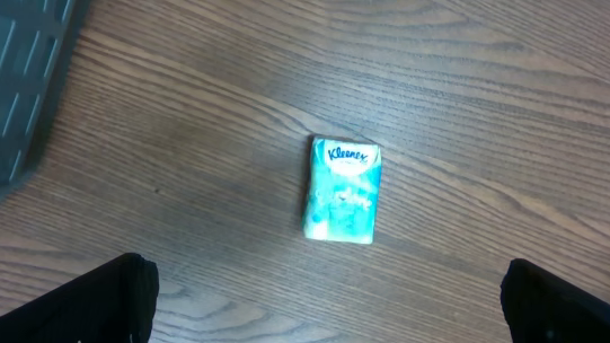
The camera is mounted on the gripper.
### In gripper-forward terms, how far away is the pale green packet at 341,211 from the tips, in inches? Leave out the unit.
5.9

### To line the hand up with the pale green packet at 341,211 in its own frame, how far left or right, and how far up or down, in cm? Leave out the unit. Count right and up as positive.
+1.1, -8.9

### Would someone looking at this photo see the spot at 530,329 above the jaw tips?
no

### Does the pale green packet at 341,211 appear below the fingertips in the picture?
no

